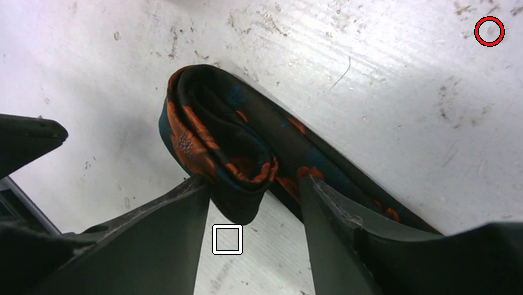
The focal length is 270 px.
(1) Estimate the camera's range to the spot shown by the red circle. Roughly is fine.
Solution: Approx. 118 mm
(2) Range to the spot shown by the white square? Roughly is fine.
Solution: Approx. 201 mm
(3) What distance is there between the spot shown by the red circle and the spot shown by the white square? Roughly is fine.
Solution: Approx. 193 mm
